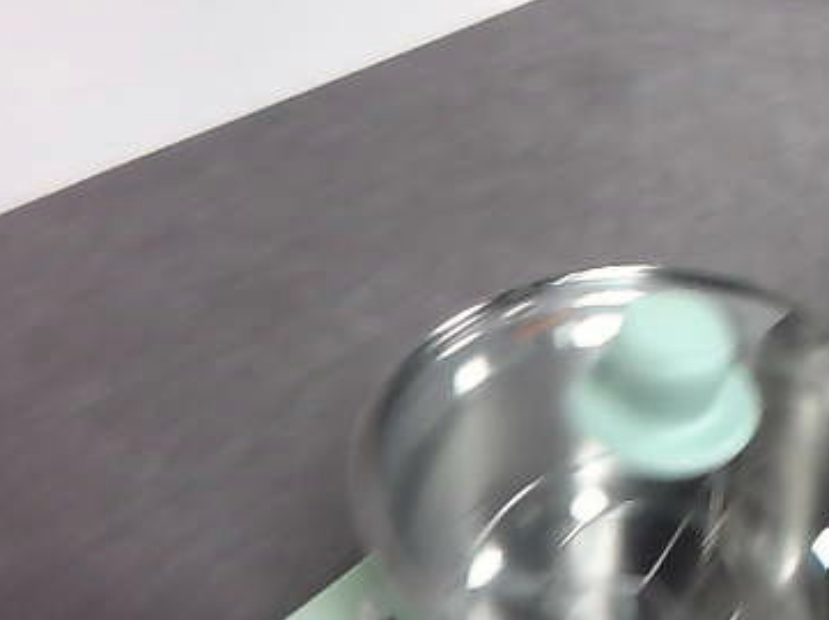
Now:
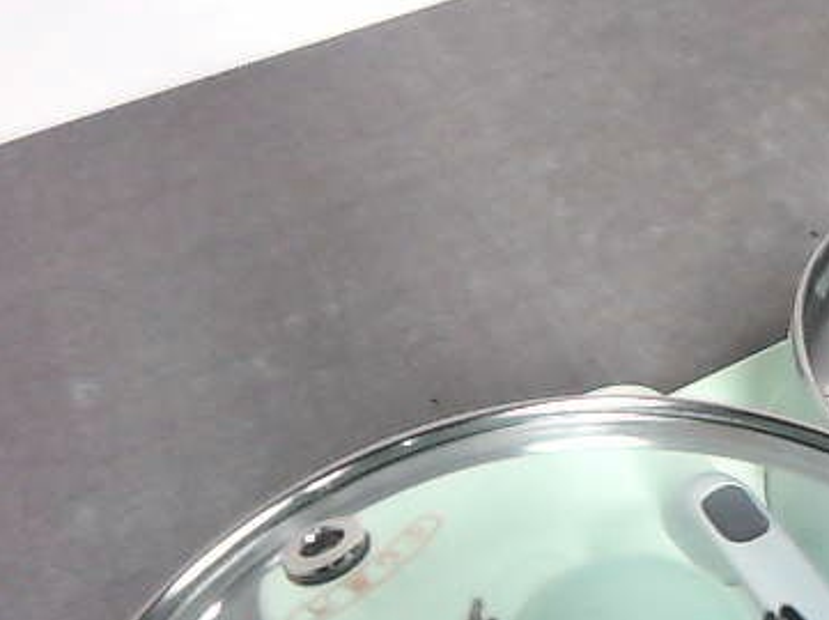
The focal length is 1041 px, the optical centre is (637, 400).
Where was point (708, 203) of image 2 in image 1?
[300, 398]
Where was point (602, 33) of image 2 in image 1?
[150, 241]
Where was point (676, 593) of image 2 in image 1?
moved
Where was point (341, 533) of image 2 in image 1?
out of view
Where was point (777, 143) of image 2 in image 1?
[372, 320]
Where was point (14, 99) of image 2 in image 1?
out of view
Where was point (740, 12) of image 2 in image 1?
[312, 197]
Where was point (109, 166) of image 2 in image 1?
out of view
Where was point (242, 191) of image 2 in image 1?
out of view
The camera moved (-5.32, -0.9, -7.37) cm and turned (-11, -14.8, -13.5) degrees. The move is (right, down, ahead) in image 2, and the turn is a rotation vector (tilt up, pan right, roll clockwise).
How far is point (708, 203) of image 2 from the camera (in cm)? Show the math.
Same point in image 1: (300, 398)
Lens distortion: small
With the camera's turn undone = (300, 398) rotated by (11, 14.8, 13.5) degrees = (606, 155)
Parallax in x = 606 - 708 = -102 px
Pixels from centre = 606 - 637 = -31 px
Depth = (focal length * move right - pixels from centre * move ahead) / parallax = (1041 * (-5.32) - (-31) * (-7.37)) / (-102) = (-5538.12 - 228.47) / (-102) = -5766.59 / (-102) = 56.5 cm
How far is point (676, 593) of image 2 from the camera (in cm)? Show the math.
Same point in image 1: it moved, so can't triangulate
Depth by eye ~ 10.6 cm
